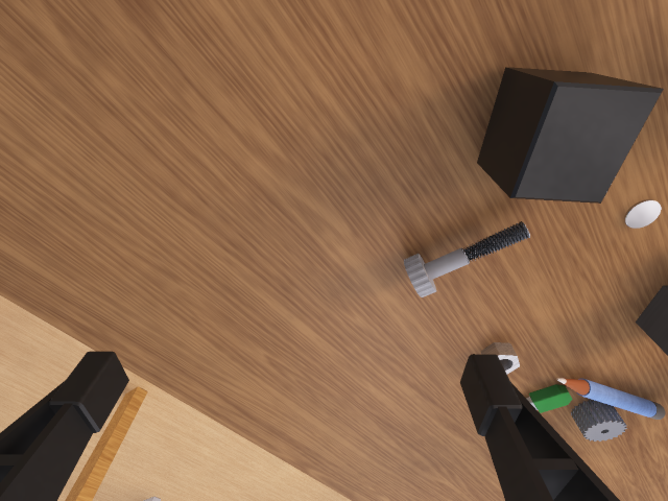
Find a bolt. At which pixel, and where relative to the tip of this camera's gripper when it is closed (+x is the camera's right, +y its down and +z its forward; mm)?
(459, 258), offset (92, -24, 136)

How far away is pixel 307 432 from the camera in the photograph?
382 mm

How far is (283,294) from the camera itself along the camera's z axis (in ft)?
0.876

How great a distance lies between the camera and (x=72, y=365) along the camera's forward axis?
1588mm

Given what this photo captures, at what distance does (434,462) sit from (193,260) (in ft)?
1.238

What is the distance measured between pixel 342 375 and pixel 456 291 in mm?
136

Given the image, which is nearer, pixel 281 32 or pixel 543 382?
pixel 281 32

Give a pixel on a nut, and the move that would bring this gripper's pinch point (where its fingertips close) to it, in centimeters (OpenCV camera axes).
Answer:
(503, 353), offset (15.1, 5.6, 19.8)

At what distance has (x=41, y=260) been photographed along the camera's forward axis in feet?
0.825

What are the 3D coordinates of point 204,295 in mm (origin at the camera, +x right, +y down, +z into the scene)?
(-102, 36, 269)

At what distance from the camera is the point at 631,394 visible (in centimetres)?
33.3

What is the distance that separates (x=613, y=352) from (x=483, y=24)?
0.294 meters

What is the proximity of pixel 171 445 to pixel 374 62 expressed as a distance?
2.395 meters

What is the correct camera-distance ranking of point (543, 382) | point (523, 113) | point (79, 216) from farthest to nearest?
1. point (543, 382)
2. point (79, 216)
3. point (523, 113)

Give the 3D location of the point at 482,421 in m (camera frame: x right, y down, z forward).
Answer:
(0.033, 0.038, 0.075)

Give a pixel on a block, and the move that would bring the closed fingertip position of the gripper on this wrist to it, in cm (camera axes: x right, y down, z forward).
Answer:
[563, 133], offset (10.7, -7.9, 5.9)

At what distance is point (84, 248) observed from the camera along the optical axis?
0.245 meters

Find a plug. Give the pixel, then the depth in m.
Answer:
(549, 398), 0.321 m

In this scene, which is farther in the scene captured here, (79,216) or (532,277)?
(532,277)

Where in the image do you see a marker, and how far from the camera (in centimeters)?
(615,398), 31.4 centimeters

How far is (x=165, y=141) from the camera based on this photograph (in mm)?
201

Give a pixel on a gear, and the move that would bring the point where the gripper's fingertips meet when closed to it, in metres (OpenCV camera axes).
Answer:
(598, 421), offset (0.261, 0.132, 0.238)

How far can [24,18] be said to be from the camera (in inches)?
6.61
